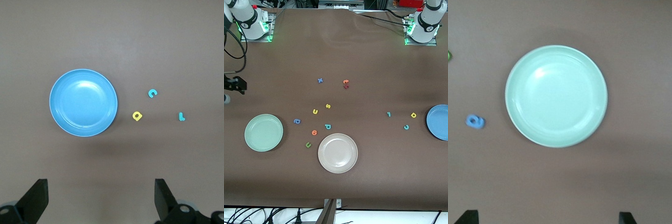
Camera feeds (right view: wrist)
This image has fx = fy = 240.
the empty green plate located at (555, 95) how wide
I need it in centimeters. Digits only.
20.3
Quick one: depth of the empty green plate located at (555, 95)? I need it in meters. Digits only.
0.488
